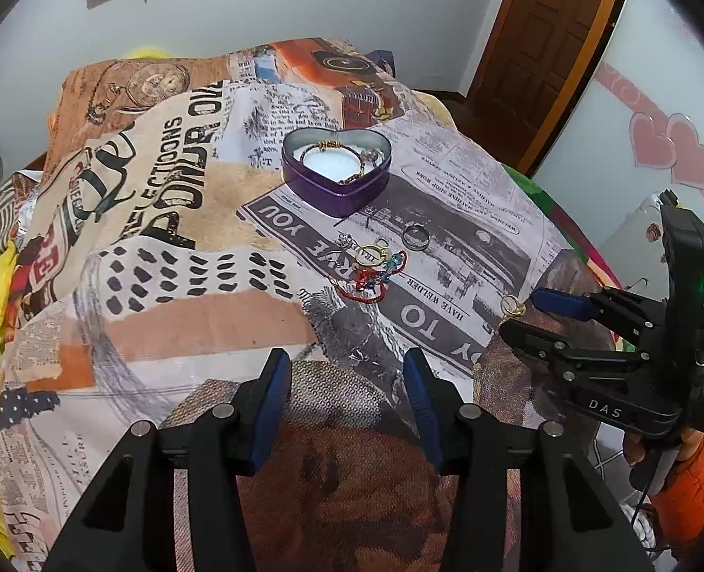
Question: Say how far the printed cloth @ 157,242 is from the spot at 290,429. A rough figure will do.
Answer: 13 cm

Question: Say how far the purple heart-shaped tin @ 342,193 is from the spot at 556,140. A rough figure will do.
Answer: 119 cm

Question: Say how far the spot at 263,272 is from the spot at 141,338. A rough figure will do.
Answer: 8 cm

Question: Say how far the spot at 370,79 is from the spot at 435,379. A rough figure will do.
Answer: 61 cm

